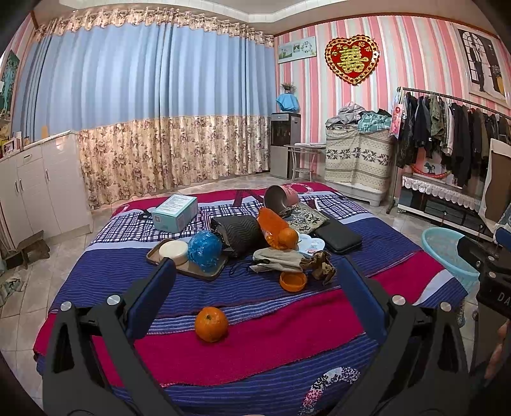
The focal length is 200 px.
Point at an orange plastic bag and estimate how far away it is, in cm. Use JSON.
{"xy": [271, 224], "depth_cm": 37.8}
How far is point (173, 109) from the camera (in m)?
2.078
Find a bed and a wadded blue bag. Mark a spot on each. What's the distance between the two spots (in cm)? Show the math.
Bed: pixel (255, 358), depth ≈ 16.2 cm
Wadded blue bag: pixel (204, 248), depth ≈ 29.2 cm
Gap in the image plane ≈ 12.3 cm
Depth gap = 29.2 - 16.2 = 13.0 cm
Straight-line distance = √(gap in the image plane² + depth gap²) = √(12.3² + 13.0²) = 17.9 cm
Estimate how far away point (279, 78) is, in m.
2.893
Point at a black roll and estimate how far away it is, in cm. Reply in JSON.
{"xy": [238, 234], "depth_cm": 33.4}
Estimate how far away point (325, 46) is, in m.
2.090
